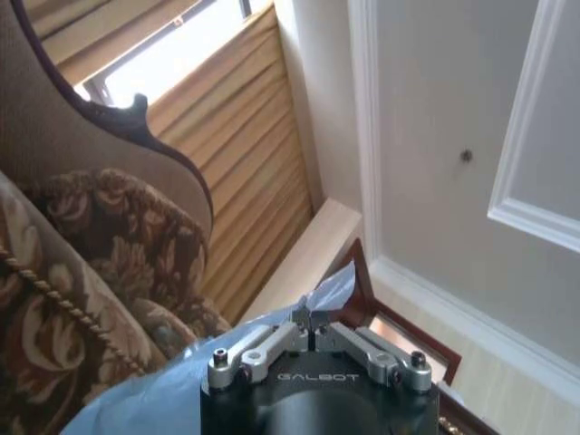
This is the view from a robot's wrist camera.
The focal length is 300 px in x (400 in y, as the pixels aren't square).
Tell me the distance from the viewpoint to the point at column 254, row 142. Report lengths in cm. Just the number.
282.3
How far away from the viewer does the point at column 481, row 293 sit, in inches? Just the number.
108.8
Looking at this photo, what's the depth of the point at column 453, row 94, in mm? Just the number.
2042
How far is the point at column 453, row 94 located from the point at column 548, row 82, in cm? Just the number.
50.5
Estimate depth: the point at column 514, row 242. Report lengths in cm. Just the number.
227.8
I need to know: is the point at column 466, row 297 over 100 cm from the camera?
yep
